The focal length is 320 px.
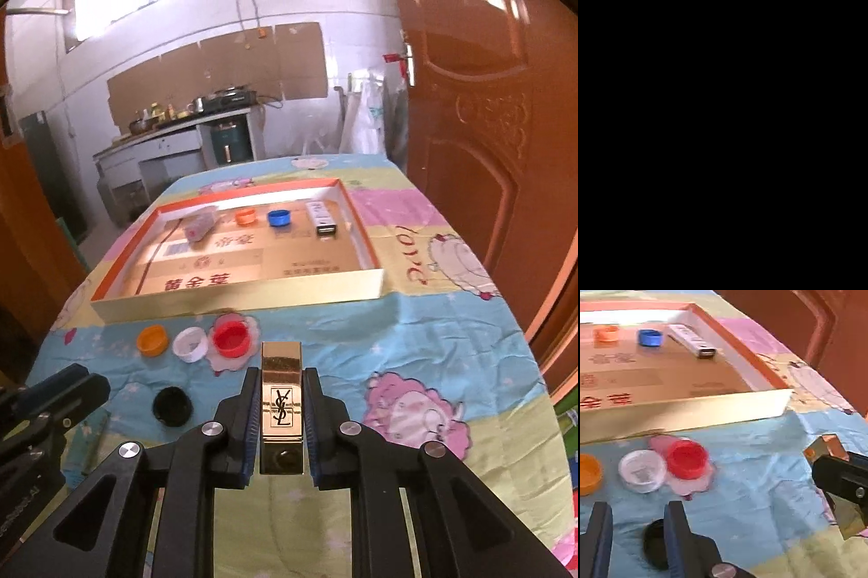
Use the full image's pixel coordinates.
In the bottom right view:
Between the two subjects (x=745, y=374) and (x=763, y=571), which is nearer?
(x=763, y=571)

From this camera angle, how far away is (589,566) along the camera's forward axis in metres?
0.073

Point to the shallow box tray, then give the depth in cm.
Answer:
(617,430), 23.1 cm

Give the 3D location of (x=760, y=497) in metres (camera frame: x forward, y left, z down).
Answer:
(0.235, -0.028, 0.047)

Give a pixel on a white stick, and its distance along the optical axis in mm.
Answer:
(692, 340), 372 mm

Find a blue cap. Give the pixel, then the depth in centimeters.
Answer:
(649, 337), 34.6 centimeters

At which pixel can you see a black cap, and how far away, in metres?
(654, 546), 0.171 metres

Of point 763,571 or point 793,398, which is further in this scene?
point 793,398

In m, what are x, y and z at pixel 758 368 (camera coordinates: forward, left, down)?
(0.346, -0.040, -0.071)

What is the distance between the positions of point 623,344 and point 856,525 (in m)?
0.303

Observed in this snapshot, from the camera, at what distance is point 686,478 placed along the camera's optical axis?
226mm

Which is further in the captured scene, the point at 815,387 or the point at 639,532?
the point at 815,387

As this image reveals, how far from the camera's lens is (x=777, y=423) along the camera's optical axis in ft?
1.033

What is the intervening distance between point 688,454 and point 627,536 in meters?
0.080

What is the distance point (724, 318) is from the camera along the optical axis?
521mm

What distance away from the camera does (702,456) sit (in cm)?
23.7

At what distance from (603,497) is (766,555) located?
0.115m

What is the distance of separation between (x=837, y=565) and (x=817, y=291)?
677 mm

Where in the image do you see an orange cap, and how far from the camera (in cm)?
(606,335), 33.6 cm

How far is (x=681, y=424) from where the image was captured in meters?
0.262

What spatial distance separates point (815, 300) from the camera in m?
0.715

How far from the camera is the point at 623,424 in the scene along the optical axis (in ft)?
0.753
